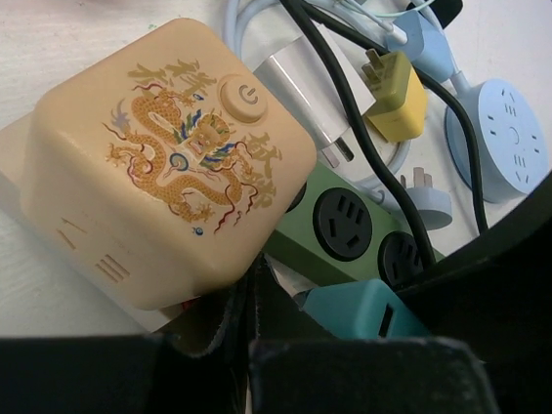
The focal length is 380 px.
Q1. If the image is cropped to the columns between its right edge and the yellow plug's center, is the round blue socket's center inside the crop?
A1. Yes.

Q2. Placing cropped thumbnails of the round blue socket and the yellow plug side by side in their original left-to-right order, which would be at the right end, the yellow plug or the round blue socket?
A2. The round blue socket.

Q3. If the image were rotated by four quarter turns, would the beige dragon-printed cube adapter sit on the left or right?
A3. Left.

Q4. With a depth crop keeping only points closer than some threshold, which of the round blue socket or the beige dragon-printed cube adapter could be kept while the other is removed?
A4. The beige dragon-printed cube adapter.

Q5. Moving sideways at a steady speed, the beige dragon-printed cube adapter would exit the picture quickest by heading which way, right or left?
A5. Left.

